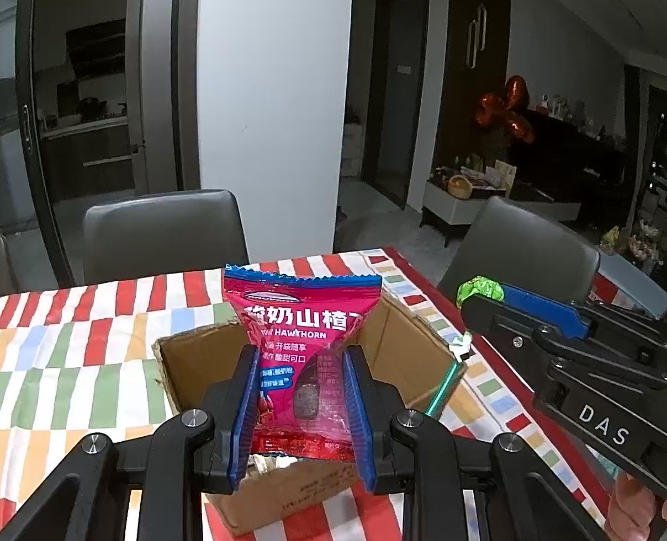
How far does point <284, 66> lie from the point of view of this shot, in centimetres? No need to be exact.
111 centimetres
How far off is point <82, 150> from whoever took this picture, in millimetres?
2403 millimetres
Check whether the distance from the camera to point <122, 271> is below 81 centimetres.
yes
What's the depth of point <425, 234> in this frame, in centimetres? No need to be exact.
259 centimetres
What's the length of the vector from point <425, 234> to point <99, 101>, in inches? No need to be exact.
129 inches
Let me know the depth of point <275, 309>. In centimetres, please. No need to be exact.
11 centimetres
